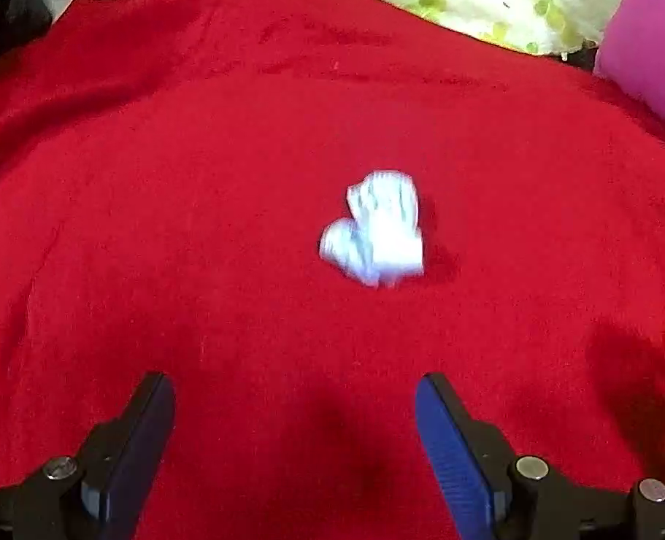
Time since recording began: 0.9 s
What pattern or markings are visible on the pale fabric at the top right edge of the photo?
Green and yellowish spots

From the camera's viewpoint, is the point at (x=549, y=436) closer in than the crumpled pale blue paper wad at pixel (x=377, y=230)? (yes/no)
Yes

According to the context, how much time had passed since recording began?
According to the context, 0.9 s had passed since recording began.

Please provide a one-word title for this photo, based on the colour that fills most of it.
Red

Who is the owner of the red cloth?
The photo does not show who owns the red cloth.

